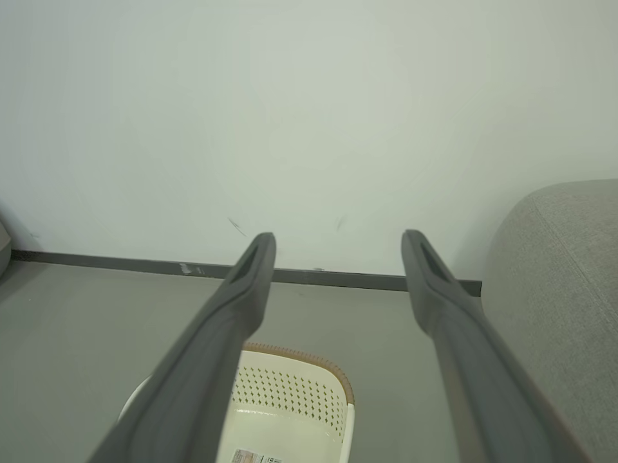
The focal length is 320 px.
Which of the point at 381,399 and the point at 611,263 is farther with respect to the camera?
the point at 381,399

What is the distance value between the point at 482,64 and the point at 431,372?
0.532 m

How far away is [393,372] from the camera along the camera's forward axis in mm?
587

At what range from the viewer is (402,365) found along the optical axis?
23.43 inches

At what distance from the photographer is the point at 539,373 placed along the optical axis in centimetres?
31.6

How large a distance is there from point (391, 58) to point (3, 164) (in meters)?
1.041

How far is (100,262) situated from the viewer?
99.2cm

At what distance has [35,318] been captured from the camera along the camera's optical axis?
0.835 m

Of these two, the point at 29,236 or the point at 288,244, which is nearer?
the point at 288,244

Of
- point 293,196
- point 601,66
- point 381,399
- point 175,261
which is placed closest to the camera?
point 601,66

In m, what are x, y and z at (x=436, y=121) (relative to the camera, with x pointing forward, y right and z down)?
(0.514, 0.216, -0.184)

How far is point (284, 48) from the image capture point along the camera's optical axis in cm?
51.5

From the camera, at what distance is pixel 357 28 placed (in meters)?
0.471

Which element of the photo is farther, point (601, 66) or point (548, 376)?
point (601, 66)

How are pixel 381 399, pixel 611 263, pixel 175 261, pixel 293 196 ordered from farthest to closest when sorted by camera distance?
pixel 175 261 → pixel 293 196 → pixel 381 399 → pixel 611 263

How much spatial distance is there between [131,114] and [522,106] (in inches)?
28.88

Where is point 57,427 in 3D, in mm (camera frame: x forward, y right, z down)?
(575, -466, 364)

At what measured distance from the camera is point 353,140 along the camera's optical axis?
1.876 ft

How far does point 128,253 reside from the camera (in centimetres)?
94.0

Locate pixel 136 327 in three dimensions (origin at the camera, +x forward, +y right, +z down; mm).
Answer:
(771, -417, 234)

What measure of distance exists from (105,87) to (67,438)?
2.210ft

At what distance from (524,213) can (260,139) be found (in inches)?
18.54

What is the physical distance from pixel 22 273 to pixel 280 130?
1038 millimetres
